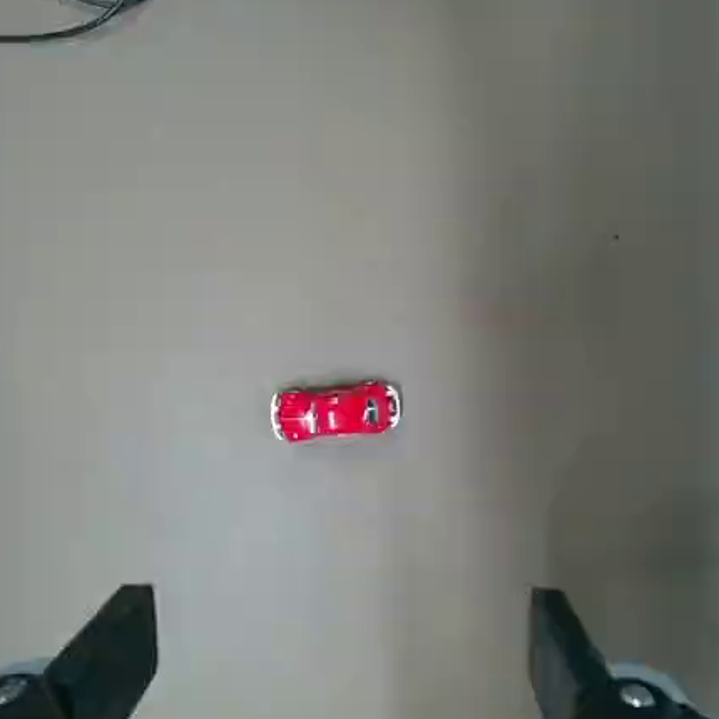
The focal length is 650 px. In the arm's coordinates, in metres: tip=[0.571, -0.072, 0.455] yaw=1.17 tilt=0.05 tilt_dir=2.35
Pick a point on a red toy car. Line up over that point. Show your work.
Red toy car: at (365, 408)
Going straight down, the gripper lands at: (370, 407)
Gap right in the image ~ -0.005 m
Gap up in the image ~ -0.001 m
Image right, in the arm's axes = (cos(yaw), sin(yaw)) = (cos(1.17), sin(1.17)) = (0.390, 0.921)
Image up, in the arm's axes = (-sin(yaw), cos(yaw)) = (-0.921, 0.390)
Move = gap right * image right + gap up * image up = -0.005 * (0.390, 0.921) + (-0.001) * (-0.921, 0.390) = (-0.001, -0.005) m
Target = tip + move = (0.571, -0.072) + (-0.001, -0.005) = (0.570, -0.077) m
Distance to move = sqrt((-0.001)**2 + (-0.005)**2) = 0.005 m
Lined up before the move (within 0.02 m)? 0.005 < 0.02, so yes
